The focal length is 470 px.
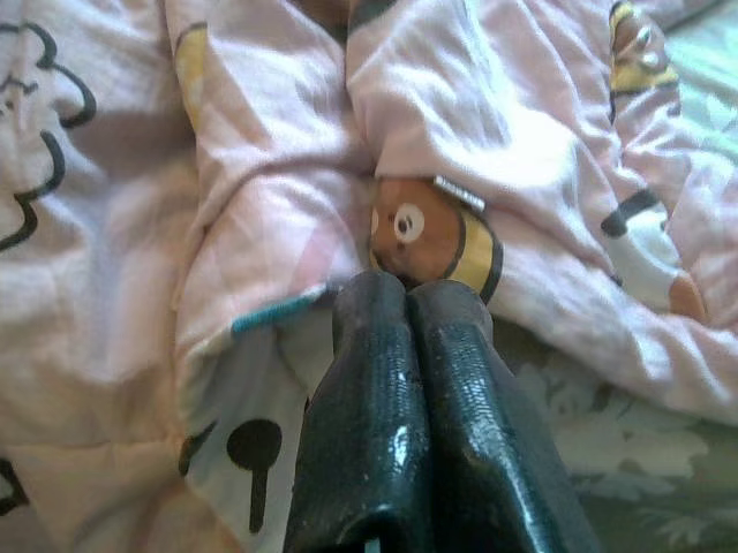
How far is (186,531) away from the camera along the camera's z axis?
214 mm

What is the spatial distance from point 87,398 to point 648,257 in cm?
24.4

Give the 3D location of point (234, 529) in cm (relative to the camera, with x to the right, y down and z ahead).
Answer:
(-4.6, 8.5, 15.5)

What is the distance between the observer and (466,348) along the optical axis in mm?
67

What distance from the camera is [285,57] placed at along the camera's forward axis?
174 mm

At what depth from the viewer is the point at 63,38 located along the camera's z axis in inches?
8.08

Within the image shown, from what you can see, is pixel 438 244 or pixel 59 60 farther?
pixel 59 60

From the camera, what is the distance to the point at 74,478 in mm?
189

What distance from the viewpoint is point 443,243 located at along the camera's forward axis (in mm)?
162

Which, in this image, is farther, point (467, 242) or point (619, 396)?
point (619, 396)

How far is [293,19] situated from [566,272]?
0.146 metres

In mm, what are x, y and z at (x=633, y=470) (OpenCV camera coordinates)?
(120, 88, 210)

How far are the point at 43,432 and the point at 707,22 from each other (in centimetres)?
50.9

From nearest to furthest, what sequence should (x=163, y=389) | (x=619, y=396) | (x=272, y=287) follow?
1. (x=272, y=287)
2. (x=163, y=389)
3. (x=619, y=396)

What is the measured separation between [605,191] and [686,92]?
0.513 ft

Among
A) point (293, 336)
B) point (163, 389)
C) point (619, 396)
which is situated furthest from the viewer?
point (619, 396)

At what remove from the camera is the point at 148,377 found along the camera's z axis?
0.180 m

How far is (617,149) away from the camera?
243 mm

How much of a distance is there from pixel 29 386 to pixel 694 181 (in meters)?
0.311

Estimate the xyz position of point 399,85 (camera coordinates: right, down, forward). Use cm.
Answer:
(1.0, -7.0, 17.0)

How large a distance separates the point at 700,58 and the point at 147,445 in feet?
1.381

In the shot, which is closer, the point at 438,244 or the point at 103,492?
the point at 438,244

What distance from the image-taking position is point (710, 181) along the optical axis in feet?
0.747
